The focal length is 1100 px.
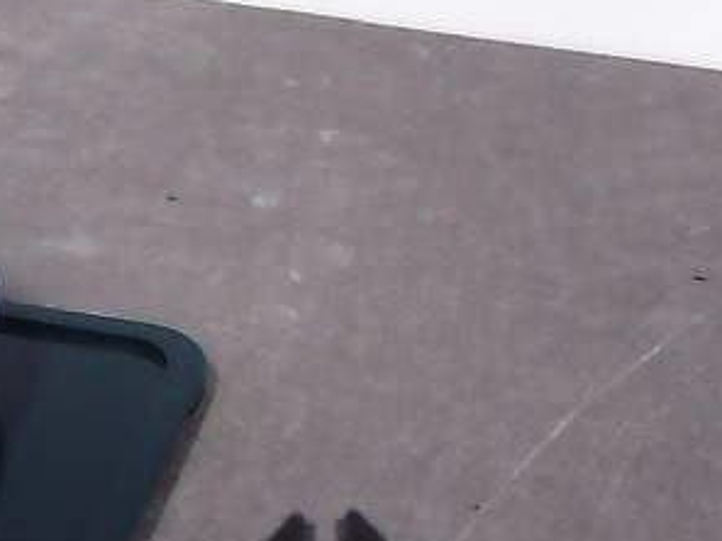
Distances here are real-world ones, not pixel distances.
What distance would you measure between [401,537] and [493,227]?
20.7 centimetres

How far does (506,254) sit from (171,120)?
0.189 metres

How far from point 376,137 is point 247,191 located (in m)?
0.095

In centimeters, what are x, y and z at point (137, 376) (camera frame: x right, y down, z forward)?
(-7.2, 3.4, 35.4)

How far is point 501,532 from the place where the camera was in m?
0.318

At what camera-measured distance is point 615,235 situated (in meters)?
0.495

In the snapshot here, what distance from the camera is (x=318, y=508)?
317 millimetres

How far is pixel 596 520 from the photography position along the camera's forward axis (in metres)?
0.327

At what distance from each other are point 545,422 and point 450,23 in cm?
41.8

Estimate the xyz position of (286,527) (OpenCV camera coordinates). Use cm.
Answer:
(-0.8, 2.7, 11.7)

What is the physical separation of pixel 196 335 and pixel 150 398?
46 millimetres

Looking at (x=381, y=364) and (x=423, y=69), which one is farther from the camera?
(x=423, y=69)

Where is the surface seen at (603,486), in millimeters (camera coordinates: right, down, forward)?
(74, 66, 341)

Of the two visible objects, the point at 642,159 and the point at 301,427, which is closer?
the point at 301,427

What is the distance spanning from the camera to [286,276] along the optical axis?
1.406ft

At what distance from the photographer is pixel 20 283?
40.2cm

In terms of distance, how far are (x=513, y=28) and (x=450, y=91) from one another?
114mm

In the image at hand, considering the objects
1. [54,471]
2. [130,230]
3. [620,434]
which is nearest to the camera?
[54,471]

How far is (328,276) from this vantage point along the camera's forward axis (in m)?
0.433

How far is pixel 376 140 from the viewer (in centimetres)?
56.0

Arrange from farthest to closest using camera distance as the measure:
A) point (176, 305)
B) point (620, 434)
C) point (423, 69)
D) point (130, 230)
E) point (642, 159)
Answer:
point (423, 69) > point (642, 159) > point (130, 230) > point (176, 305) > point (620, 434)

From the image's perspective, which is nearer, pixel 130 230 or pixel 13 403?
pixel 13 403

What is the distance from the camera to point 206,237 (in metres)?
0.449
